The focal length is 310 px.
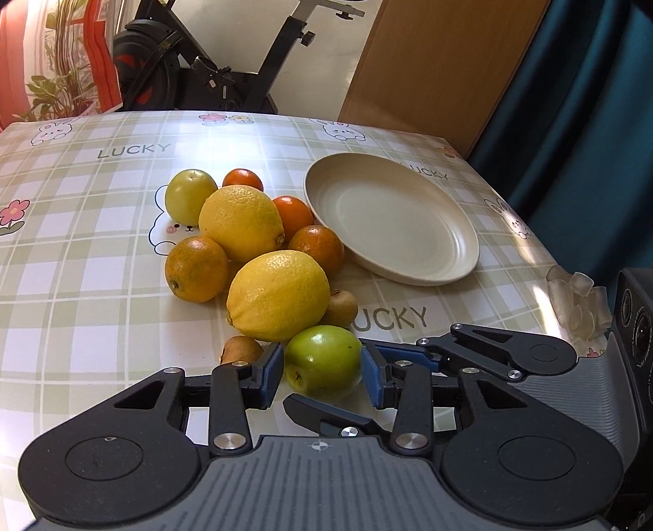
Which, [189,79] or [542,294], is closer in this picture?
[542,294]

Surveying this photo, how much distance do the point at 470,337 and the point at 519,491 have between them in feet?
0.451

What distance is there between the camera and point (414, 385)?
0.086 m

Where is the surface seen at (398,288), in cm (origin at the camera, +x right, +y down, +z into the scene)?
(6.3, 2.0, 26.7)

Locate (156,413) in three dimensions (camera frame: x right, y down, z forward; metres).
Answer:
(-0.043, 0.037, 0.063)

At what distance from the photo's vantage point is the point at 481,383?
0.084m

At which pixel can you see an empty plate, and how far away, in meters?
(392, 221), 0.324 meters

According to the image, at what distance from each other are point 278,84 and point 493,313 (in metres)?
1.305

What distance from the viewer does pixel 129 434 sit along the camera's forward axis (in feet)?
0.172

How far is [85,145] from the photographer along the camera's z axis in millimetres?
281

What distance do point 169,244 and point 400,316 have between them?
19.8cm

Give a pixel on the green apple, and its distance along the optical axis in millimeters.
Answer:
[322, 361], 148 millimeters

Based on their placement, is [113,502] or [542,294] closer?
[113,502]

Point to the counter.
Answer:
(79,286)

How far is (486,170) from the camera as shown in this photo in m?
0.635

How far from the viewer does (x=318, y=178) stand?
315 mm

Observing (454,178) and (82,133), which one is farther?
(454,178)

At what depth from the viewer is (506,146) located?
0.574m

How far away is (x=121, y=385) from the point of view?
0.478ft

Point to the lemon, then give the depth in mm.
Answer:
(279, 300), 169 mm

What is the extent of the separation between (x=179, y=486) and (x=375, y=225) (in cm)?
28.9
